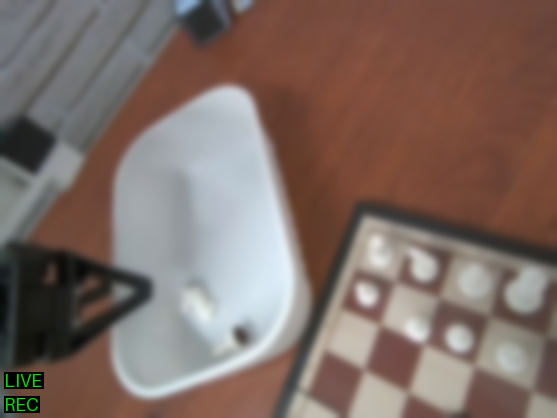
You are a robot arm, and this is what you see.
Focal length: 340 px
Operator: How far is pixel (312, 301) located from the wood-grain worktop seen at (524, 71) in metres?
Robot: 0.252 m
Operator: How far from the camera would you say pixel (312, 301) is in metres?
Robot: 0.273 m
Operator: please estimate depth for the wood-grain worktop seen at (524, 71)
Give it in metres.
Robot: 0.282 m
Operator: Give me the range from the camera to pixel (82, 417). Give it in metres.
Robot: 0.349 m
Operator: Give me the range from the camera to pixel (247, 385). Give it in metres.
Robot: 0.281 m
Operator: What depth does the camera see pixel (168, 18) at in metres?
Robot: 0.648 m
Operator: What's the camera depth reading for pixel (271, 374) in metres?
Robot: 0.275 m
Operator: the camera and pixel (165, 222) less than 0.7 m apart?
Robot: Yes
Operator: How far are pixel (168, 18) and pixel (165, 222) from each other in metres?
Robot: 0.421 m
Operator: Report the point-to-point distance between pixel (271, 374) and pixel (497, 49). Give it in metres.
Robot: 0.328 m
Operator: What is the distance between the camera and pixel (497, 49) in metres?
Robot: 0.302 m
